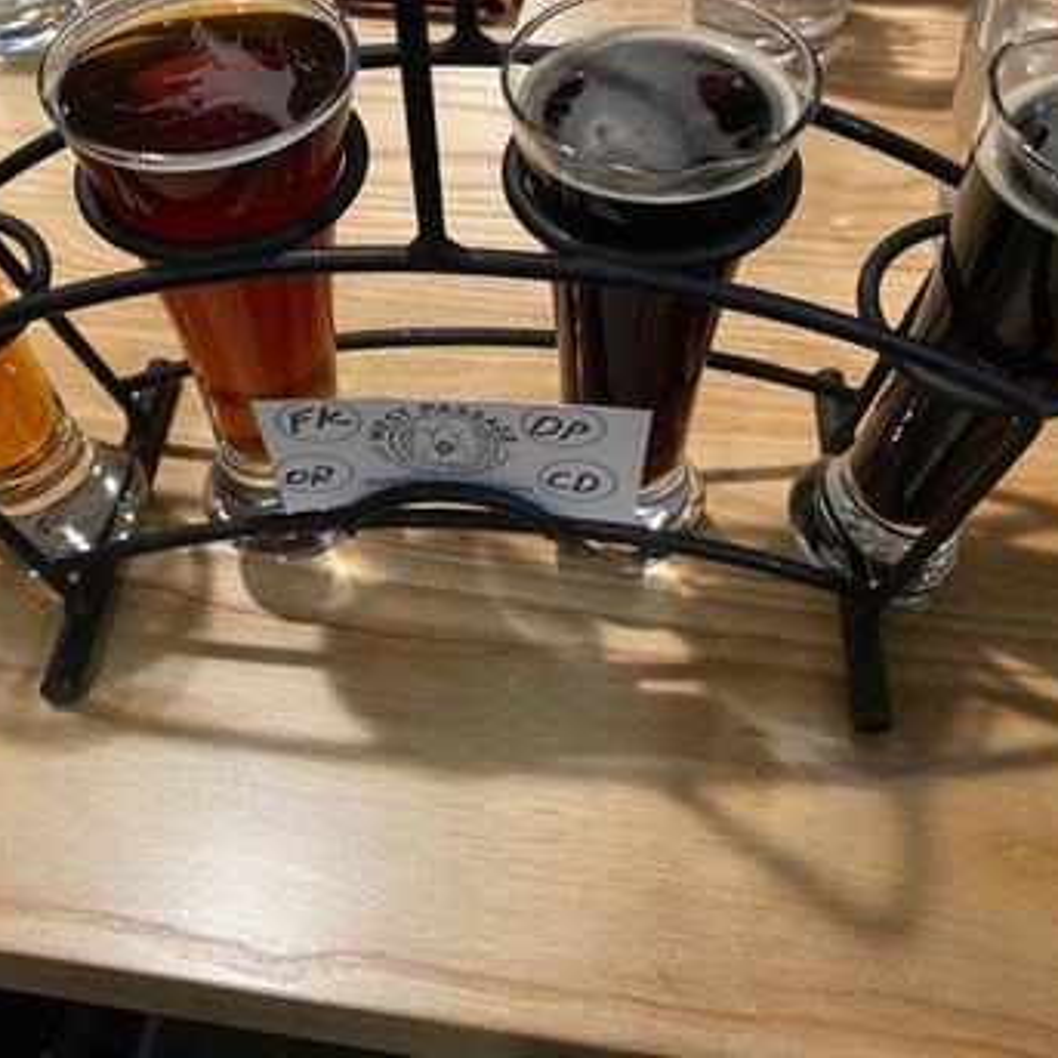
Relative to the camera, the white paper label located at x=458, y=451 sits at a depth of 45 cm.
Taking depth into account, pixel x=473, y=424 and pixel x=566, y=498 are 3 cm apart.
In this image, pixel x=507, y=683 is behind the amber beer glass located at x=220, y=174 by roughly 9 cm.
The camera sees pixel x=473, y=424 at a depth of 44 cm.
